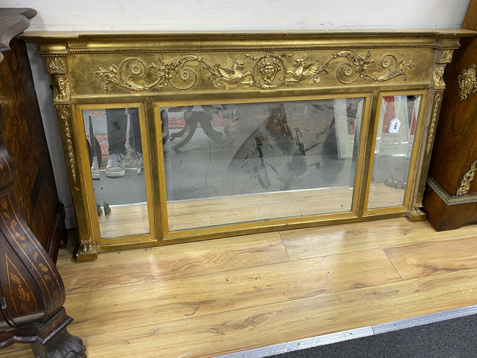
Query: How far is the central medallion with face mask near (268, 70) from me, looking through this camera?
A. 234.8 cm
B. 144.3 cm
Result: B
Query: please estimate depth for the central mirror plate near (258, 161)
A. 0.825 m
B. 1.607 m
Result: B
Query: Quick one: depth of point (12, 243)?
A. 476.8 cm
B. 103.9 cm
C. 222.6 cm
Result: B
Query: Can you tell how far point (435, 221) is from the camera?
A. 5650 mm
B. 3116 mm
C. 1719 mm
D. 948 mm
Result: C
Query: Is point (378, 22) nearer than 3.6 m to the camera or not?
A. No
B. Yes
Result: B
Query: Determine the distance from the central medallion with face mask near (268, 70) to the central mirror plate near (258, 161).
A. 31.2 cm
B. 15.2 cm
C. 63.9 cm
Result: A
